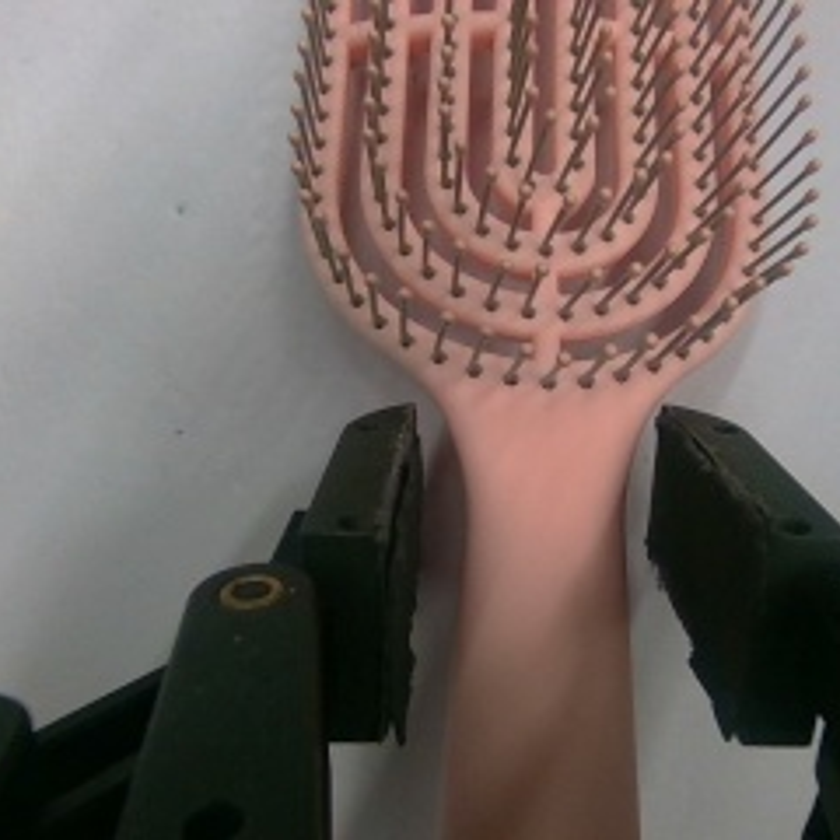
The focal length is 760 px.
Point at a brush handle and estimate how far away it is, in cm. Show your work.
Pixel: (540, 754)
Edges: (461, 617), (629, 619)
Apparent span = √((629 - 461)² + (619 - 617)²) = 168 px
Actual span ≈ 2.0 cm
Depth = focal length × actual span / apparent span = 760 × 2.0 / 168 = 9.0 cm
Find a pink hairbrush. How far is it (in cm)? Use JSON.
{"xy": [551, 166], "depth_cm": 9.4}
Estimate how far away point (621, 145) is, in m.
0.094
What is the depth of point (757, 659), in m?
0.073
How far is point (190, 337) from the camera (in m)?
0.123
